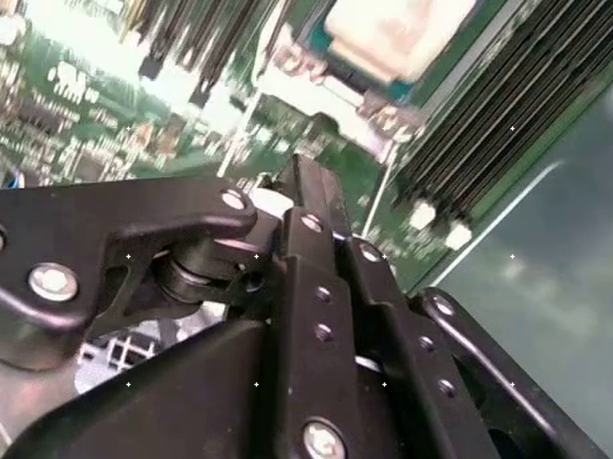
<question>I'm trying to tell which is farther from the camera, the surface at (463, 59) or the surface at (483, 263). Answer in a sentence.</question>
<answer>The surface at (483, 263), it's more distant.</answer>
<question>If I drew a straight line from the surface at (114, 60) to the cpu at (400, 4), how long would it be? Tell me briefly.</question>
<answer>Best guess: 10.9 centimetres.</answer>
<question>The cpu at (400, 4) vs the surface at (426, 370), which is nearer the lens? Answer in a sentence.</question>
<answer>The surface at (426, 370) is closer to the camera.</answer>
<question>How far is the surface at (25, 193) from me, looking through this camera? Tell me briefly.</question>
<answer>Approximately 7.9 centimetres.</answer>
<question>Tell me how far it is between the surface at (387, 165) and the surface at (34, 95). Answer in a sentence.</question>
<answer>It's about 14.4 centimetres.</answer>
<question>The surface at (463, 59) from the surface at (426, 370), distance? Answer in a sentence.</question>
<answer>I'd say 15.3 centimetres.</answer>
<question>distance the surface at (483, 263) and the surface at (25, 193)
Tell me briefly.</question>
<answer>~20.1 centimetres</answer>
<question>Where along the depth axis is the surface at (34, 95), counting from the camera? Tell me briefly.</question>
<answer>20.5 centimetres from the camera.</answer>
